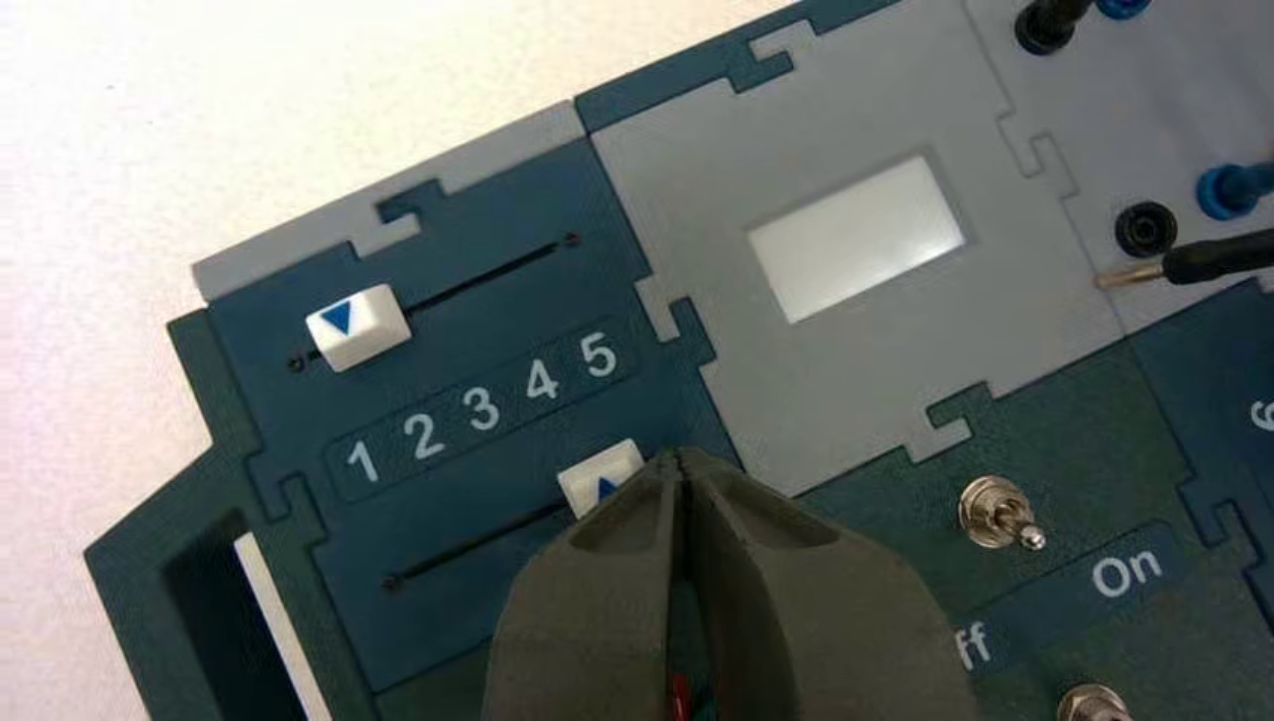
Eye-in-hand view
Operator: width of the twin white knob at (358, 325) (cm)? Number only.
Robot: 1.9
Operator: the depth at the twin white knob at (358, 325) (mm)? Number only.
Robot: 136
